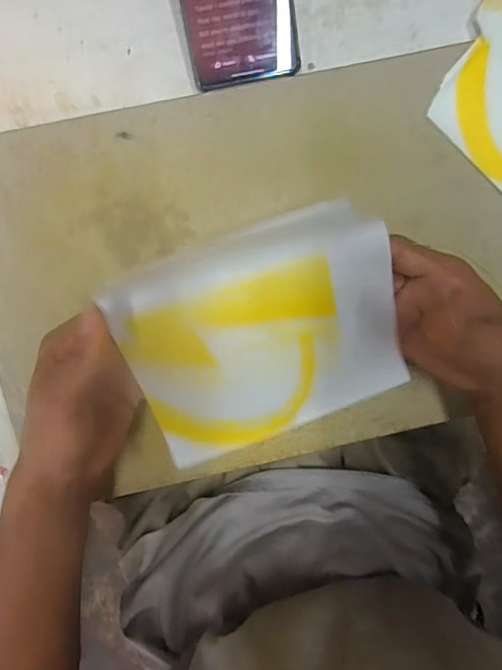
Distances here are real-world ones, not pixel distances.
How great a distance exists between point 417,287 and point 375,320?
0.111 feet

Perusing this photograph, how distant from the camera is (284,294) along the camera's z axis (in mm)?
281

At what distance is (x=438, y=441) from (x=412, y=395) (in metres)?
0.15

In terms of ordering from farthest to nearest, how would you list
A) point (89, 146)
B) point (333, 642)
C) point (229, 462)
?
point (229, 462) → point (89, 146) → point (333, 642)

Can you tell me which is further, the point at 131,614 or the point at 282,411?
the point at 131,614

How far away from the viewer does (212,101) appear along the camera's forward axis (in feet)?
1.09

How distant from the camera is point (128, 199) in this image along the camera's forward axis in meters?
0.34

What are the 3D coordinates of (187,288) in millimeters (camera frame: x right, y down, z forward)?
(-39, -28, 273)

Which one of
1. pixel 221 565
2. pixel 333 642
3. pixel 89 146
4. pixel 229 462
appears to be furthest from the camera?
pixel 221 565

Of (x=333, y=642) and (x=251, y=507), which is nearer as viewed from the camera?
(x=333, y=642)

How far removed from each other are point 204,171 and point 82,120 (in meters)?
0.09

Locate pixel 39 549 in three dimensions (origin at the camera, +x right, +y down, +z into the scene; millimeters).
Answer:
(-134, 136, 281)

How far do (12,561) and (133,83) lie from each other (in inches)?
13.07

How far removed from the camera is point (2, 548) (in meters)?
0.28

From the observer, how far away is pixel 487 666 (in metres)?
0.27

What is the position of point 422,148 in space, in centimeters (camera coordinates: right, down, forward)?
(12.6, -13.7, 34.5)

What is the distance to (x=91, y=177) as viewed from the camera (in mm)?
330

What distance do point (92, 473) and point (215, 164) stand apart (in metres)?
0.23

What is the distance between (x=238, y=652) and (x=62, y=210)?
320 mm

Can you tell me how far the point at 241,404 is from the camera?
12.31 inches

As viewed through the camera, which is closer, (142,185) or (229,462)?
(142,185)

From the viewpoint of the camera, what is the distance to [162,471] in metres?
0.36

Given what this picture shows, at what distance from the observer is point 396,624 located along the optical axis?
1.031 ft
